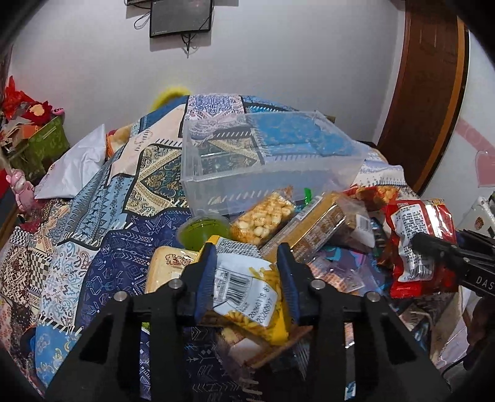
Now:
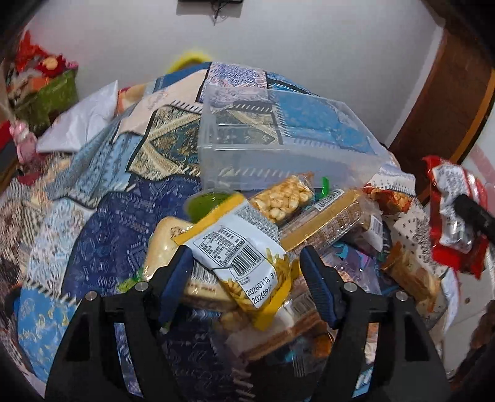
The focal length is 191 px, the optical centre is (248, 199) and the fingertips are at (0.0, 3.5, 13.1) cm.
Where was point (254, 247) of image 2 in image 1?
[239, 273]
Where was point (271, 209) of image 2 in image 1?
[255, 228]
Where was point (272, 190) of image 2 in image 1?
[254, 210]
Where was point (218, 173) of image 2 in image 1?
[207, 202]
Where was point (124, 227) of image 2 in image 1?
[126, 261]
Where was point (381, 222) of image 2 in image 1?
[368, 219]
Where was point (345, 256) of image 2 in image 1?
[338, 258]
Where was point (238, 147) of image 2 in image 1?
[220, 174]
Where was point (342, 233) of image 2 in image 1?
[327, 237]
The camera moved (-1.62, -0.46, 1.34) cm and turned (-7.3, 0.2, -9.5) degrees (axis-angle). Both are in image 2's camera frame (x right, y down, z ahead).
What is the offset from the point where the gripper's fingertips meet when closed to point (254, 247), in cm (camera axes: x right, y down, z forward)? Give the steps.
Match in image 1: (239, 273)
Lens distortion: small
Without the rotation = (239, 273) rotated by (7.3, -0.2, 9.5) degrees = (229, 244)
Disparity in x = 229 - 254 = -25 px
Pixels from centre = 229 - 248 = -19 px
Depth = (focal length * move right - pixels from centre * move ahead) / disparity = (191 * (-1.62) - (-19) * 1.34) / (-25) = (-309.42 - (-25.46)) / (-25) = -283.96 / (-25) = 11.4 cm
Right of the camera = (x - centre x) * depth / focal length = (254 - 248) * 11.4 / 191 = 0.4 cm
Down from the camera = (y - centre y) * depth / focal length = (247 - 199) * 11.4 / 191 = 2.9 cm
Offset = (right, down, depth) - fingertips = (0.4, 2.9, 11.4) - (0.0, 3.5, 13.1) = (0.4, -0.6, -1.7) cm
If I closed now, would that point be between the fingertips? yes
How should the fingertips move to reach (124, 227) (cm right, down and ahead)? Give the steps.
Match in image 1: (126, 261)
Lens distortion: too large to triangulate
Depth by eye ~ 16.7 cm
Right of the camera ~ -12.9 cm
Down from the camera ~ 2.9 cm
Offset = (right, down, depth) - fingertips = (-12.9, 2.9, 16.7) - (0.0, 3.5, 13.1) = (-12.9, -0.6, 3.6) cm
If I closed now, would that point be between the fingertips? no
